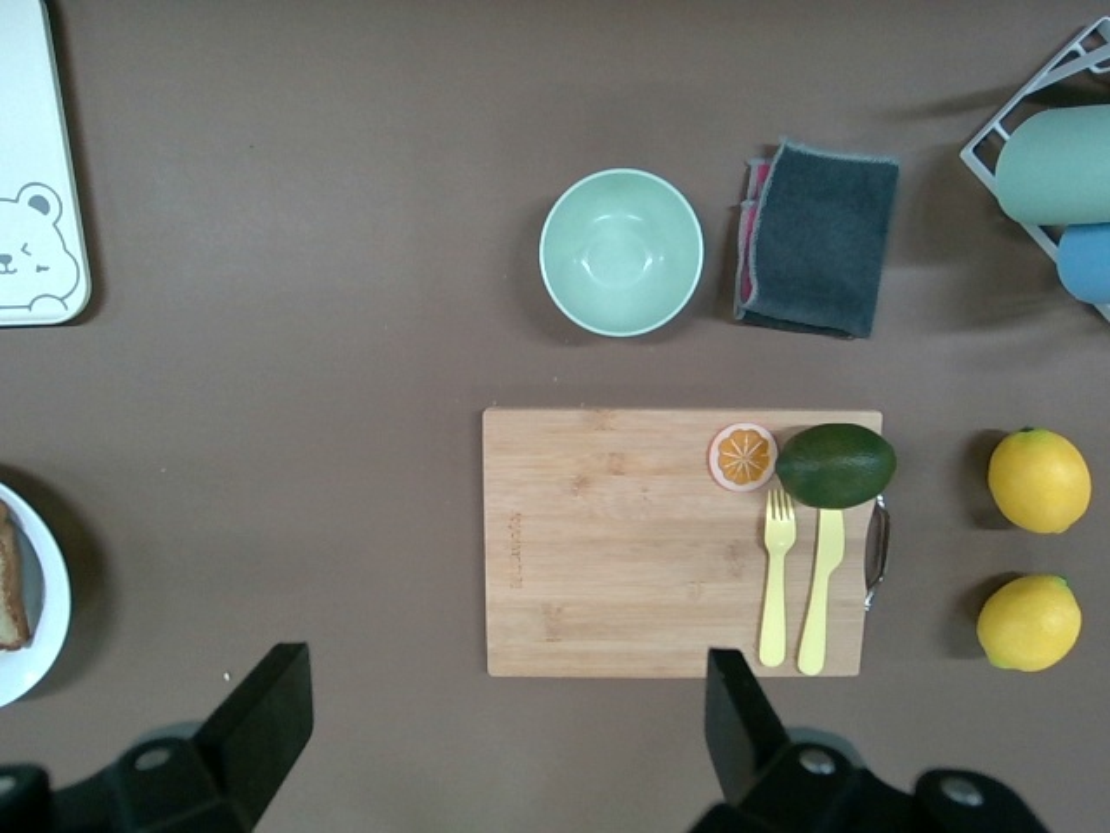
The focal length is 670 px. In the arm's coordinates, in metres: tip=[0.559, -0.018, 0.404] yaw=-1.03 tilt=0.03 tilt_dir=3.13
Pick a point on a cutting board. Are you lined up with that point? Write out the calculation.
Cutting board: pixel (677, 540)
Where the gripper would land: (549, 423)
Gap right in the image ≈ 0.108 m
Gap up in the image ≈ -0.102 m
Image right, in the arm's axes = (cos(yaw), sin(yaw)) = (cos(-1.03), sin(-1.03)) = (0.515, -0.857)
Image up, in the arm's axes = (-sin(yaw), cos(yaw)) = (0.857, 0.515)
Move = gap right × image right + gap up × image up = 0.108 × (0.515, -0.857) + (-0.102) × (0.857, 0.515) = (-0.032, -0.145) m
Goal = tip + move = (0.559, -0.018) + (-0.032, -0.145) = (0.527, -0.163) m
Length of the move = √((-0.032)² + (-0.145)²) = 0.148 m
Lined up (within 0.02 m)? 0.148 ≥ 0.02, so no
